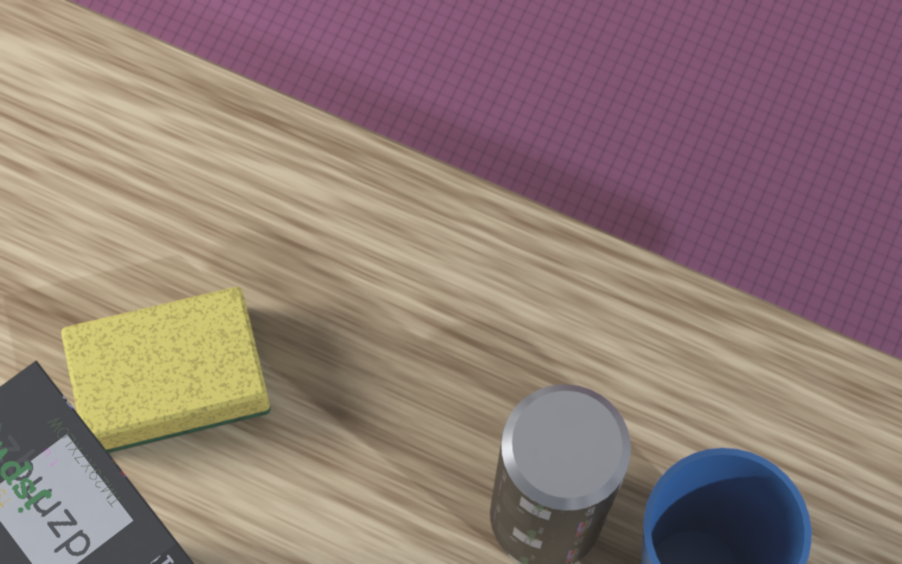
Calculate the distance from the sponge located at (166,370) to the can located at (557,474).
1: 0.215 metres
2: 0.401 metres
1
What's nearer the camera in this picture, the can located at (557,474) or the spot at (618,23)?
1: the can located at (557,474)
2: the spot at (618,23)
1
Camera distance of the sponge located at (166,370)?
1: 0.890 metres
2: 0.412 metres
1
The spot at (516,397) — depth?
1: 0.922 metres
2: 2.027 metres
1
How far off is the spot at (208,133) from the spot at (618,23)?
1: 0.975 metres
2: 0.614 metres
1
